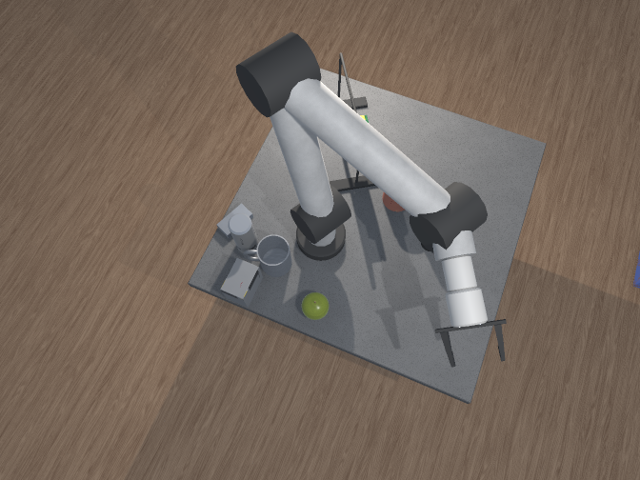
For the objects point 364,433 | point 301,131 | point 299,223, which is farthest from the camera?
point 364,433

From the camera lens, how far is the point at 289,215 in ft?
4.00

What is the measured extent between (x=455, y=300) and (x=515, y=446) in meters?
1.14

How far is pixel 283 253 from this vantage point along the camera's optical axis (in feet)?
3.86

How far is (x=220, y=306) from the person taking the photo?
6.082 ft

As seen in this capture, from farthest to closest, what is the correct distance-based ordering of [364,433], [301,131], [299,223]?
[364,433], [299,223], [301,131]

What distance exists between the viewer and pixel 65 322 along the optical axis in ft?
6.01

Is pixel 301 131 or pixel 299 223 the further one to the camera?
pixel 299 223

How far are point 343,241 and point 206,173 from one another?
1100mm

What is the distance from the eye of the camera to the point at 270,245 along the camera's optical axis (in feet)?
3.78

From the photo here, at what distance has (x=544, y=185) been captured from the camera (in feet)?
6.69

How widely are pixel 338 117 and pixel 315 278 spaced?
1.613 feet

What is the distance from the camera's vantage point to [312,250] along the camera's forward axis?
114.7 cm

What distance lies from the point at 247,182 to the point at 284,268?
276 mm

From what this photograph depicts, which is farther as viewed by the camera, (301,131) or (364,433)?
(364,433)

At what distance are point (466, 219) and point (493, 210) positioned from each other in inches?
17.50

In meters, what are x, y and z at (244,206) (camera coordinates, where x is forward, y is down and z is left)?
(1.205, -0.085, 0.190)

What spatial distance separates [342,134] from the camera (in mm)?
767

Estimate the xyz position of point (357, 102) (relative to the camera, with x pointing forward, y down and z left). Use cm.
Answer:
(133.0, -38.0, -10.3)

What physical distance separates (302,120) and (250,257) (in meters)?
0.46

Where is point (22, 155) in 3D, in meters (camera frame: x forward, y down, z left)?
(2.104, -0.370, 1.306)

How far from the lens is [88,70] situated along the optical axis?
7.460ft
